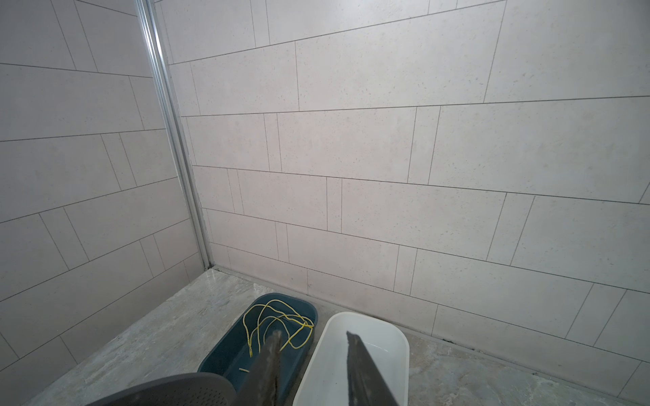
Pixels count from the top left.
Q: Give me the depth of the spot at <514, 374>. Use mm. Reply in plain English.
A: Its depth is about 445 mm.
Q: Give me the depth of the spot at <388, 79>. Use mm. Reply in plain English.
A: Its depth is about 406 mm.
Q: Give me the depth of the spot at <494, 82>. Use mm. Reply in plain English.
A: Its depth is about 347 mm.
Q: Give me the depth of the spot at <61, 256>. Use mm. Reply in plain English.
A: Its depth is about 500 mm.
Q: Give me the depth of the spot at <506, 307>. Use mm. Reply in plain English.
A: Its depth is about 454 mm.
Q: Give me the depth of the spot at <492, 45>. Use mm. Reply in plain English.
A: Its depth is about 334 mm.
Q: Please tell me the depth of the spot at <159, 92> as seen from the camera. Use mm. Reply in plain English.
A: Somewhere near 621 mm.
